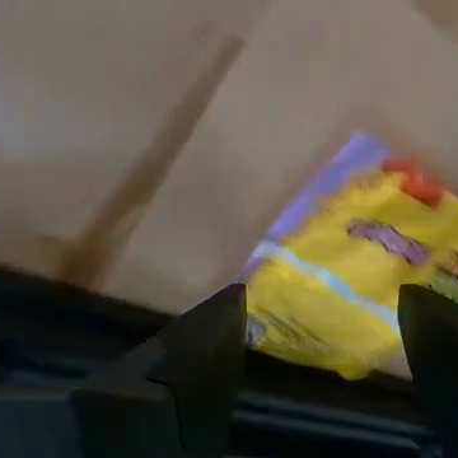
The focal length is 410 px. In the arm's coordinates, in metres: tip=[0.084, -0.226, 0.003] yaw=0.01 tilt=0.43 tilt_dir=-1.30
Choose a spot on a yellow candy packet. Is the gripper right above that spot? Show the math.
Yellow candy packet: at (383, 275)
Going straight down, the gripper lands at: (320, 259)
Offset right in the image: about 0.020 m
Offset up in the image: about -0.008 m
Image right, in the arm's axes = (cos(yaw), sin(yaw)) = (cos(0.01), sin(0.01)) = (1.000, 0.010)
Image up, in the arm's axes = (-sin(yaw), cos(yaw)) = (-0.010, 1.000)
Move = offset right * image right + offset up * image up = 0.020 * (1.000, 0.010) + (-0.008) * (-0.010, 1.000) = (0.020, -0.008) m
Goal = tip + move = (0.084, -0.226) + (0.020, -0.008) = (0.104, -0.234) m
Distance to move = sqrt(0.020^2 + (-0.008)^2) = 0.022 m
Lined up (within 0.02 m)? 0.022 >= 0.02, so no
